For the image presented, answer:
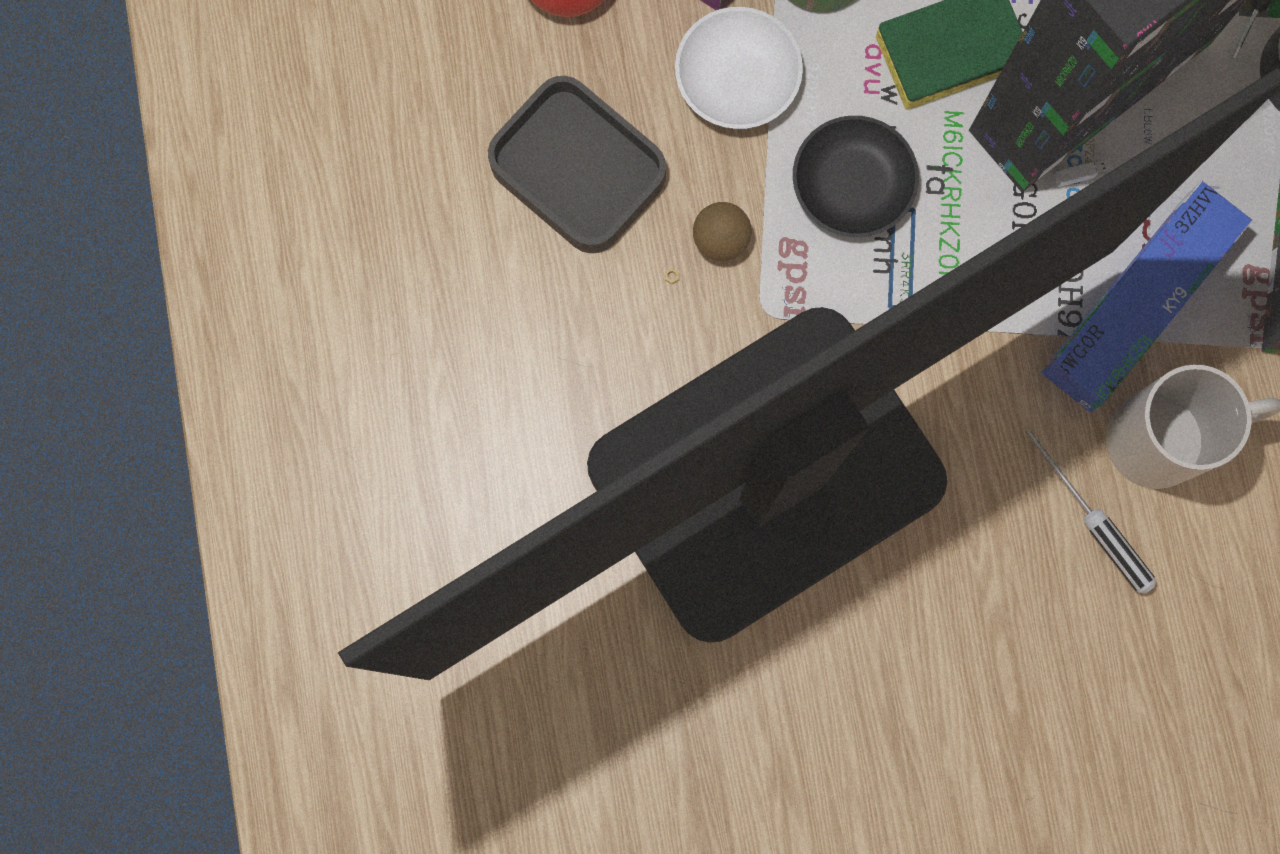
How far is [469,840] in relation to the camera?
1252 mm

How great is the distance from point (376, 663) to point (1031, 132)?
0.61 metres

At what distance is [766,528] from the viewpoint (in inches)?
50.14

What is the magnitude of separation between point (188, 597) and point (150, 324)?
0.32 m

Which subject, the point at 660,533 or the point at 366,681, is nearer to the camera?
the point at 660,533

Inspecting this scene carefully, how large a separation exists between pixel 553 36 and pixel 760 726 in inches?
20.93

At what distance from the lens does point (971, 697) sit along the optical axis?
1267mm

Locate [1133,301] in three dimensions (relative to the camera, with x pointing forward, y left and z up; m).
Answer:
(1.268, -0.349, 0.089)

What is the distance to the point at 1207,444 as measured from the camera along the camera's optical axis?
4.184 ft

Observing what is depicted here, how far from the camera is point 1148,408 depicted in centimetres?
119.5

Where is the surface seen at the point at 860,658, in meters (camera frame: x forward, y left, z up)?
(1.271, -0.156, -0.164)

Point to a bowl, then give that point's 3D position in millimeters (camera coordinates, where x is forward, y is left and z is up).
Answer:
(855, 176), at (1321, -159, 184)

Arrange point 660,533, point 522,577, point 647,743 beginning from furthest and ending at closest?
1. point 647,743
2. point 660,533
3. point 522,577

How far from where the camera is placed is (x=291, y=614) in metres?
1.28

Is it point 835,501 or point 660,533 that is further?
point 835,501

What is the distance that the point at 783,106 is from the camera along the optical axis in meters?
1.31

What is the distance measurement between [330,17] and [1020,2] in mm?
518

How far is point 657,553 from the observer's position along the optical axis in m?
1.27
